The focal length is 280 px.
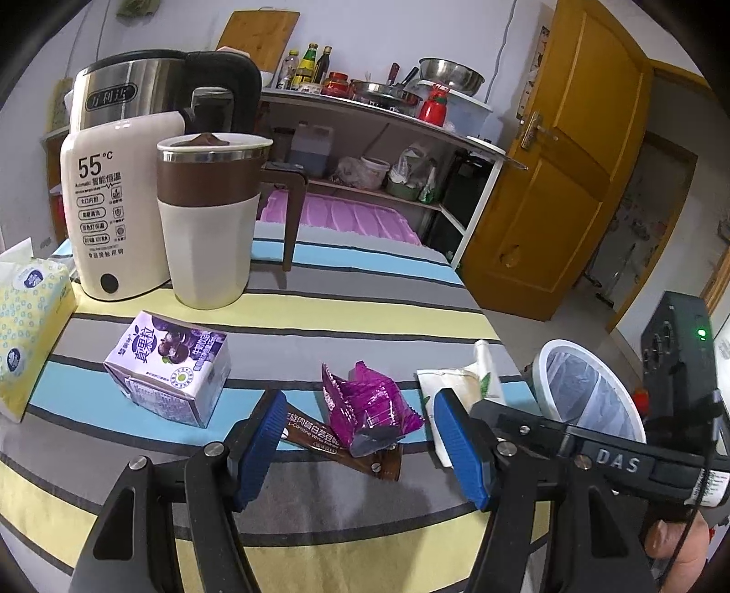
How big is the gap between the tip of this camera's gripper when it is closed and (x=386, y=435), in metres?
0.037

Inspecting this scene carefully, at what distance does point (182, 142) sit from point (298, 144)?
95.7cm

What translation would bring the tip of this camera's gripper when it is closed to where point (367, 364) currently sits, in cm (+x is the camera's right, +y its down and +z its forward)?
(0.4, 0.2, 9.1)

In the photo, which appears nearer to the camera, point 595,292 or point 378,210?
point 378,210

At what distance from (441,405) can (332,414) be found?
0.073 metres

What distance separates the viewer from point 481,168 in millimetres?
1130

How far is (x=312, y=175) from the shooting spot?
3.321ft

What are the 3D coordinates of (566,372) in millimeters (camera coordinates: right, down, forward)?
(326, 86, 353)

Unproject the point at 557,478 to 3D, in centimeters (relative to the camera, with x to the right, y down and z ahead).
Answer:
(6.0, 4.9, 6.0)

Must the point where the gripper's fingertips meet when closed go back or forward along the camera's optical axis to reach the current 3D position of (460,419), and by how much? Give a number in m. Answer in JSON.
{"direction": "back", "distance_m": 0.037}

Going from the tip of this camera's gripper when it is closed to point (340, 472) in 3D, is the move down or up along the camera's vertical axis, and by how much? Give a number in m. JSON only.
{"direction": "down", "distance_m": 0.057}

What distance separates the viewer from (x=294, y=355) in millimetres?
209

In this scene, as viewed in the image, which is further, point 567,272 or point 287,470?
point 567,272

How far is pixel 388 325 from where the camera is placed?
0.265 m

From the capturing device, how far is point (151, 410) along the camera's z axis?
13.0 centimetres

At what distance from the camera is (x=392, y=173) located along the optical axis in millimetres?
1053

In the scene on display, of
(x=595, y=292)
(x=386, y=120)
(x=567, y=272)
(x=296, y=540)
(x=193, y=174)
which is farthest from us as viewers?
(x=595, y=292)

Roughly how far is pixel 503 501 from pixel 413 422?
12.5 cm

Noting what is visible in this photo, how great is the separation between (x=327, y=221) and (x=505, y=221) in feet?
2.506

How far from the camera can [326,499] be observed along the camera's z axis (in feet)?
0.441

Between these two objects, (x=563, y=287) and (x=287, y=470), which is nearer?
(x=287, y=470)

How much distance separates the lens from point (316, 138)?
909 millimetres

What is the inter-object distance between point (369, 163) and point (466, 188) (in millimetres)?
422

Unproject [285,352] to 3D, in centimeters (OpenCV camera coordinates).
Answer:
(-5.8, 2.6, 20.9)

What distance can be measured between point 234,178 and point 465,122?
109.8 centimetres

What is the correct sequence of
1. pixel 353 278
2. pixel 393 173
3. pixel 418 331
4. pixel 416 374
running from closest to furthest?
pixel 416 374 → pixel 418 331 → pixel 353 278 → pixel 393 173

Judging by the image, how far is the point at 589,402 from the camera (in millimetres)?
329
